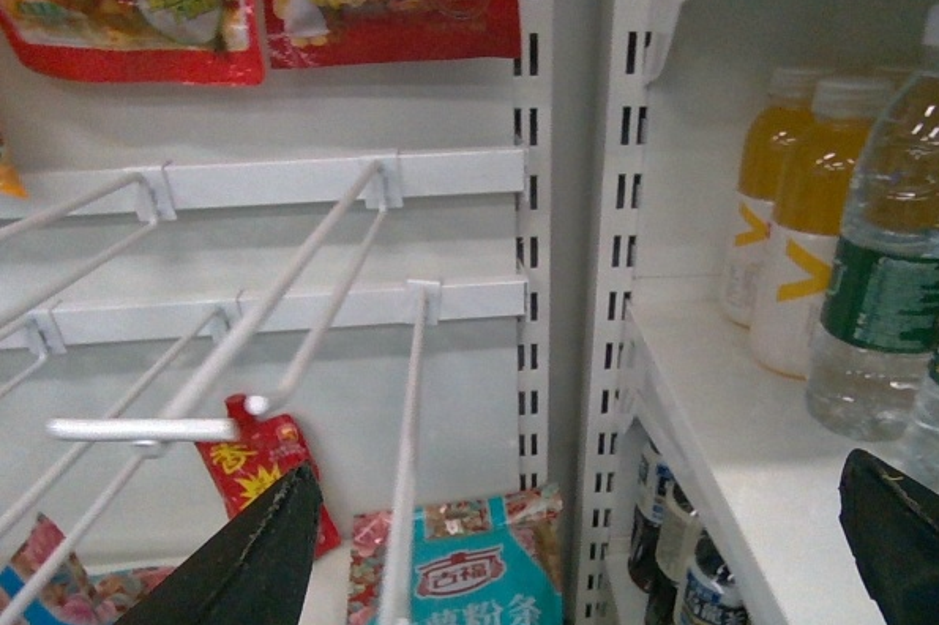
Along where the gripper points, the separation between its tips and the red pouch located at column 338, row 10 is 33.8 cm.
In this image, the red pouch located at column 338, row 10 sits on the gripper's left.
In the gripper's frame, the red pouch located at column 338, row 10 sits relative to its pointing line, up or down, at 5.3 cm up.
